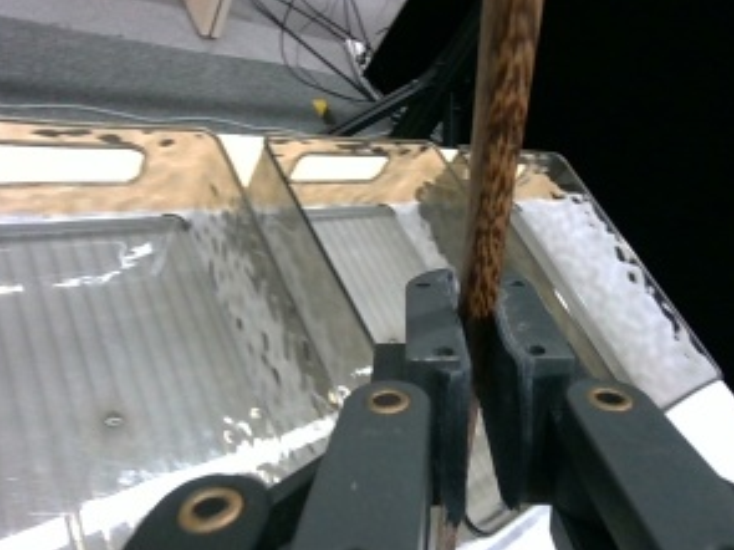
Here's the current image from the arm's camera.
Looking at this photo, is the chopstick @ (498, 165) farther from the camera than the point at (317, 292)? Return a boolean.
False
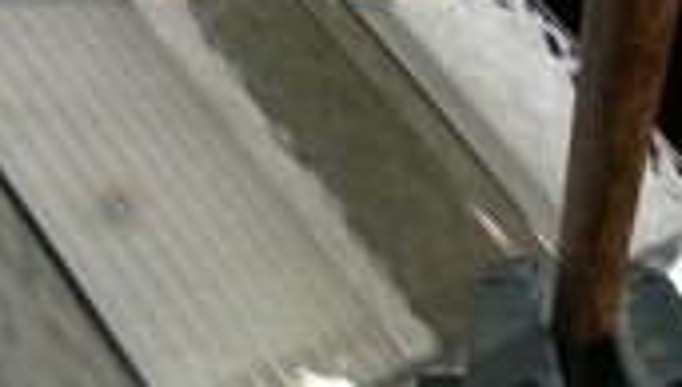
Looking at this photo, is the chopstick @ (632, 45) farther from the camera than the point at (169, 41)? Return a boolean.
False
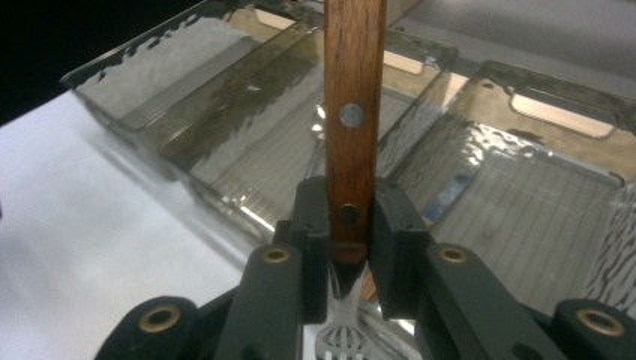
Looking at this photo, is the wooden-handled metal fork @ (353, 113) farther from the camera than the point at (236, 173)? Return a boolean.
False
